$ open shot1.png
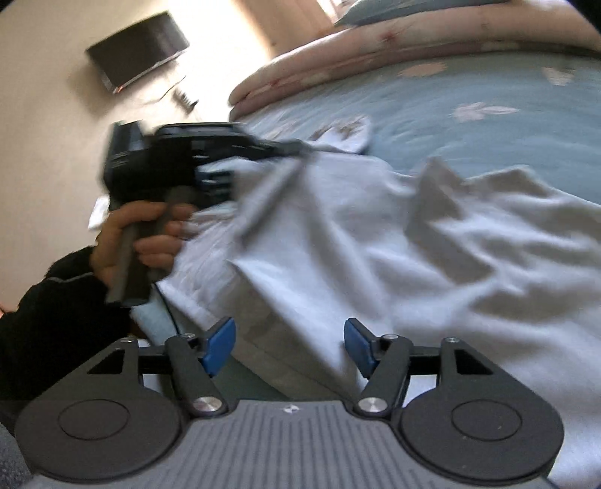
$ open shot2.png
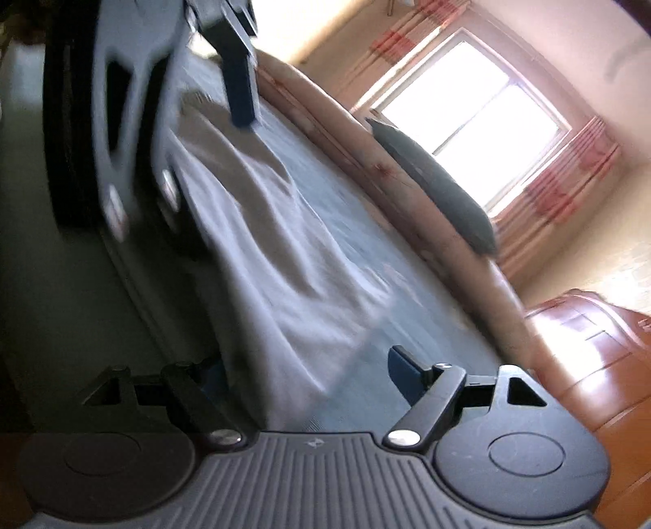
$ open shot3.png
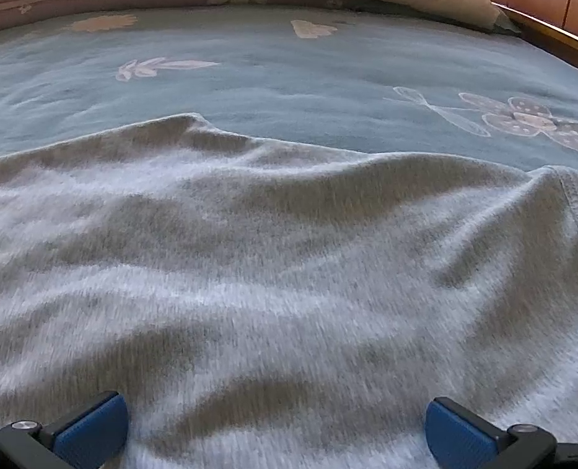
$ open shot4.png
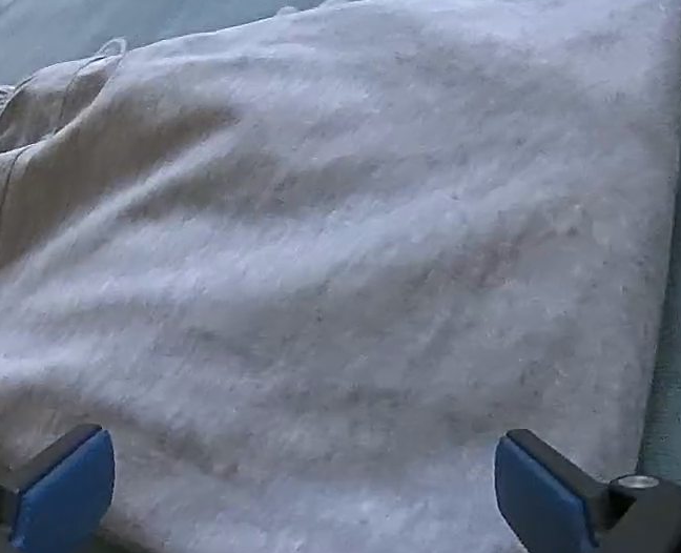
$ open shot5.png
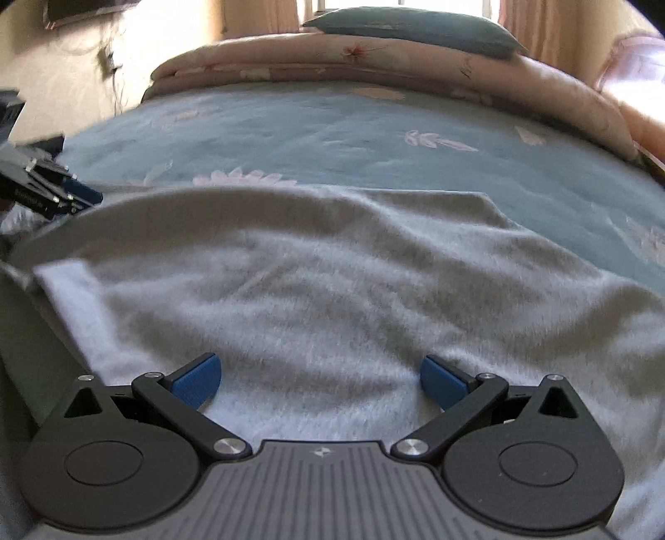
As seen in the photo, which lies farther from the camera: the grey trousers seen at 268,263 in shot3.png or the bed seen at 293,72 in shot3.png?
bed
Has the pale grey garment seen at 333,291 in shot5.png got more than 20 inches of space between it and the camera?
No.
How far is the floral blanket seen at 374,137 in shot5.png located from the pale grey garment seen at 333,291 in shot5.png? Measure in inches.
12.6
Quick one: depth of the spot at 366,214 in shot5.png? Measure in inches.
9.3
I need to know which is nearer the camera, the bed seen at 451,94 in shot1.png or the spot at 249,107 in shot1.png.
bed seen at 451,94 in shot1.png
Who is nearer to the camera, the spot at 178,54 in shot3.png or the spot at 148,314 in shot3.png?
spot at 148,314 in shot3.png
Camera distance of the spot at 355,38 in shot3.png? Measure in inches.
24.8
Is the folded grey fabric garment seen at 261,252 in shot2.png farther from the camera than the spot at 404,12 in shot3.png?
No.
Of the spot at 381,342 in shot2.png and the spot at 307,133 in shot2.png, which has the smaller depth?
spot at 381,342 in shot2.png
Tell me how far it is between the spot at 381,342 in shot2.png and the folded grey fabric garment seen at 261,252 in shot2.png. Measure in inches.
7.1
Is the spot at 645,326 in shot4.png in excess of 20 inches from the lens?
No.
